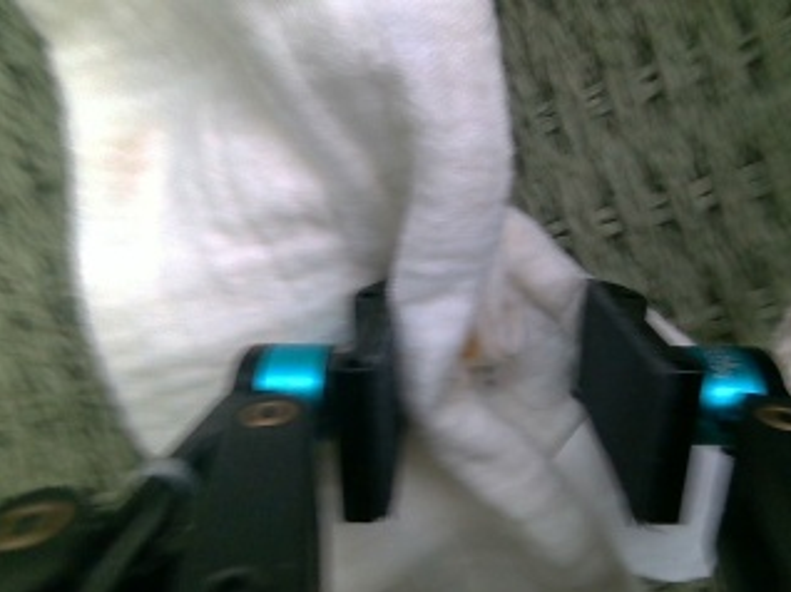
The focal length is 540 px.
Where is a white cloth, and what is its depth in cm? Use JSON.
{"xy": [287, 128], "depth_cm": 8.8}
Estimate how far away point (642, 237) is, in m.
0.106
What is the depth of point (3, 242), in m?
0.107
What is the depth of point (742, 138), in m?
0.103
